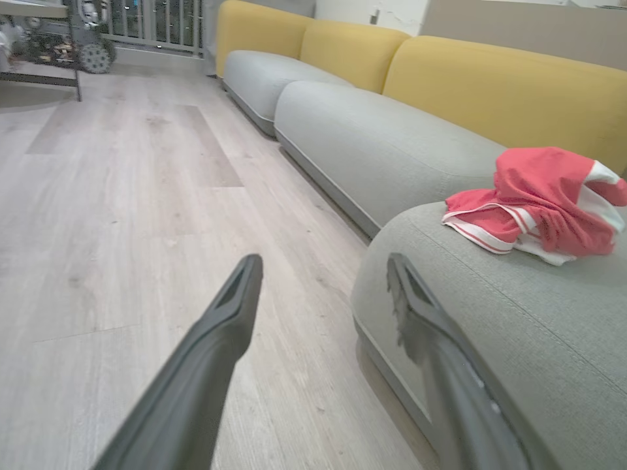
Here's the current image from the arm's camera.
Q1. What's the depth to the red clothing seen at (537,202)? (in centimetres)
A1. 39.0

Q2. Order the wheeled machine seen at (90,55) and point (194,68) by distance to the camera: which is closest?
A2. wheeled machine seen at (90,55)

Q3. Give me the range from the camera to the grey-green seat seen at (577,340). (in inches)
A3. 13.0

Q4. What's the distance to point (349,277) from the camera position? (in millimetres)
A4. 905

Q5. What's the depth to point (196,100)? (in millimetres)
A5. 2267

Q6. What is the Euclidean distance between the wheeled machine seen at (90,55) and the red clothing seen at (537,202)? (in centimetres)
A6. 313.7

